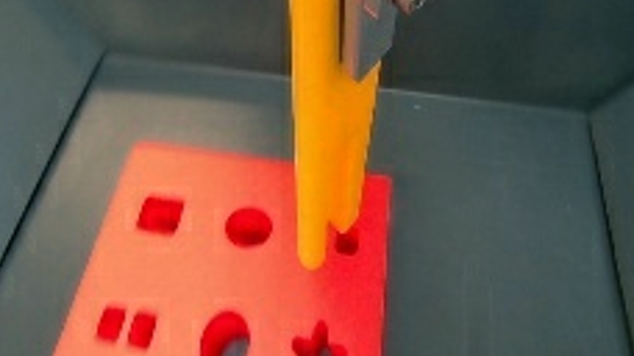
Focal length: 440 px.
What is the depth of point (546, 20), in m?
0.390
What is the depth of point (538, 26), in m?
0.394
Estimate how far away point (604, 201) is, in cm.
38.5
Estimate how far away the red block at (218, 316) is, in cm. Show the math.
Actual span: about 22.6 cm
Opposite edges: (73, 309), (381, 325)
Span in pixels = sqrt((381 - 73)^2 + (325 - 309)^2) = 308 px
Depth = focal length * actual span / span in pixels = 440 * 22.6 / 308 = 32.3 cm
